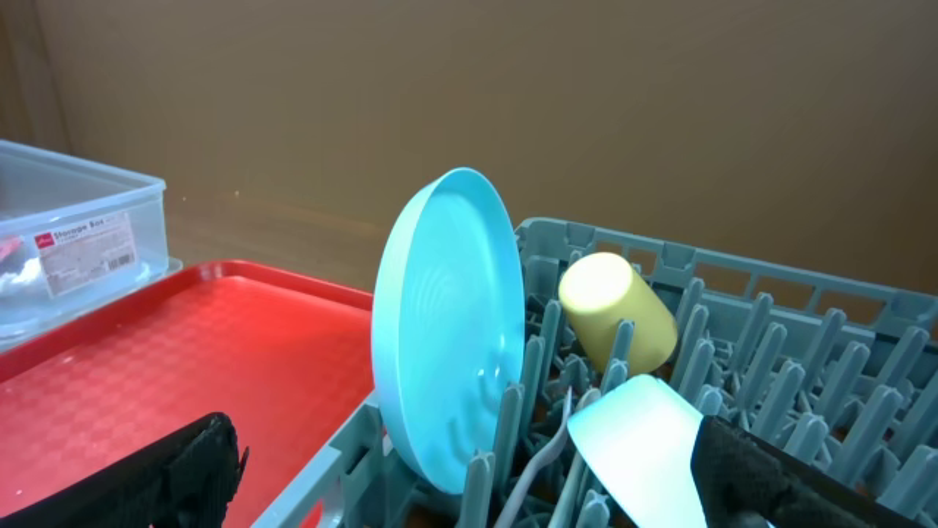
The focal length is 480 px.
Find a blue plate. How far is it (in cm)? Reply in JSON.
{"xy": [447, 316], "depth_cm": 30.2}
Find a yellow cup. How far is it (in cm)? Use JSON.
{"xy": [607, 295], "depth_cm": 33.2}
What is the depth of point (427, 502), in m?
0.282
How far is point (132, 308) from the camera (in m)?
0.438
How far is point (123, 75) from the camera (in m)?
0.778
